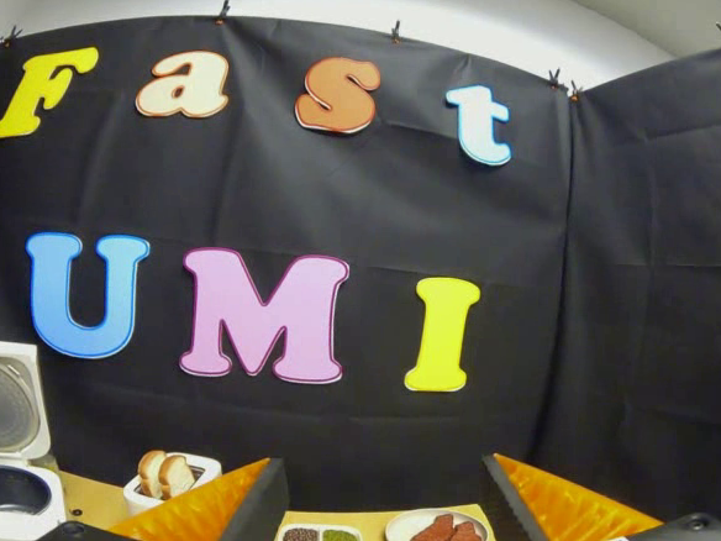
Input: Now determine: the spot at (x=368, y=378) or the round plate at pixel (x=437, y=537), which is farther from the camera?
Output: The spot at (x=368, y=378).
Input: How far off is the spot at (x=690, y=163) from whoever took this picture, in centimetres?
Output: Roughly 67.6 cm.
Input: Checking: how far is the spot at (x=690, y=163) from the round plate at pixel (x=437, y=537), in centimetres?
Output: Roughly 110.0 cm.
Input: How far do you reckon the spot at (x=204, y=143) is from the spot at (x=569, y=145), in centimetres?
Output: Roughly 105.0 cm.
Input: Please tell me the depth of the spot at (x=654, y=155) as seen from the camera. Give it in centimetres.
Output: Roughly 78.0 cm.
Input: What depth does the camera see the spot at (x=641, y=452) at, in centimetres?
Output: Roughly 64.1 cm.
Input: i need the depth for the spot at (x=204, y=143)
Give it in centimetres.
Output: Roughly 84.2 cm.
